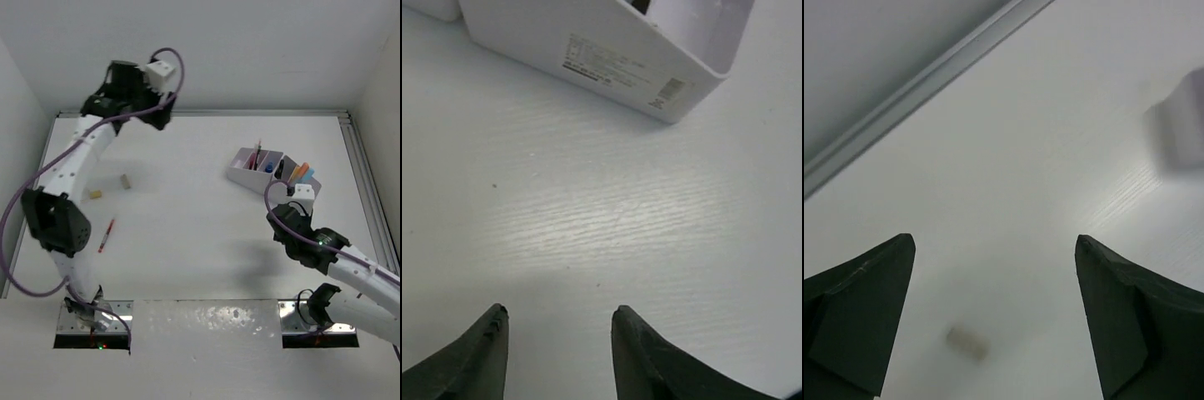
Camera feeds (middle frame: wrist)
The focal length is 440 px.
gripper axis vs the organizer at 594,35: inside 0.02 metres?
no
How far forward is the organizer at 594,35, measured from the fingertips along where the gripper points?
130 millimetres
